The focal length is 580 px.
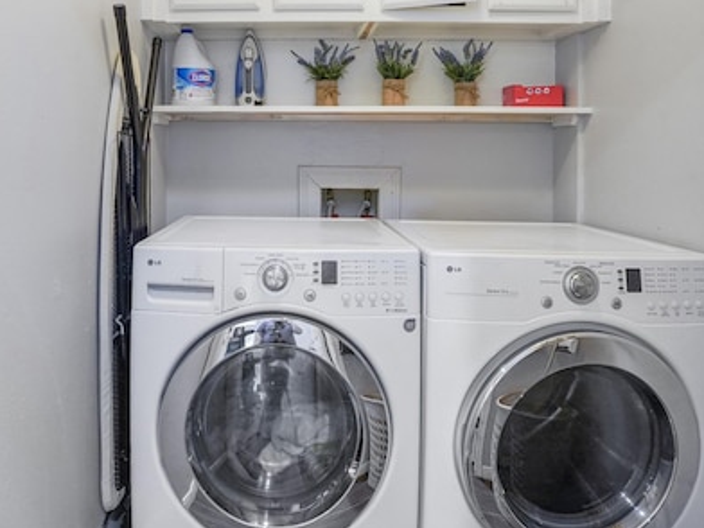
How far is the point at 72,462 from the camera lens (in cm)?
134

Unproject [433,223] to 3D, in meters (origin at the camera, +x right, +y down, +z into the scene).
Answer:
(0.29, -0.14, 2.10)

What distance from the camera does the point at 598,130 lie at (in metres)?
2.06

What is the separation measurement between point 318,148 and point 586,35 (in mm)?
1045

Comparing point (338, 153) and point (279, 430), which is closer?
point (279, 430)

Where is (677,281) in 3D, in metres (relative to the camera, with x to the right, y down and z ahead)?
(0.77, 0.04, 1.45)

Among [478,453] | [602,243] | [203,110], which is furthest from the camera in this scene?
[203,110]

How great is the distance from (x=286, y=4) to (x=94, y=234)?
3.34 ft

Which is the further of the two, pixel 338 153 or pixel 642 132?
pixel 338 153

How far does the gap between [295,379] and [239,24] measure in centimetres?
126

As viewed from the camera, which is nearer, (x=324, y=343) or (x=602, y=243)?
(x=324, y=343)

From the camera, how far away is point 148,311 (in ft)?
4.63

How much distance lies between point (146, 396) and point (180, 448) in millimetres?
152

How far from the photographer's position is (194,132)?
2.27 m

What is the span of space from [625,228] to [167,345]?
1.44 m

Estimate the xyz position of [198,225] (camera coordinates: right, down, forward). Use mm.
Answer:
(-507, -127, 1890)

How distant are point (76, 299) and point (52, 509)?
47cm

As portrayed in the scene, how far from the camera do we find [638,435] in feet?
4.92

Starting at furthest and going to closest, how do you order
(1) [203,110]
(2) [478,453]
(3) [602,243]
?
(1) [203,110], (3) [602,243], (2) [478,453]

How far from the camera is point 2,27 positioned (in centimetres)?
101

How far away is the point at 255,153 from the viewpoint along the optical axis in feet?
7.51

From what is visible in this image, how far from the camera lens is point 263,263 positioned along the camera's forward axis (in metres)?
1.42

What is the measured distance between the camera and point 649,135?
5.82 feet
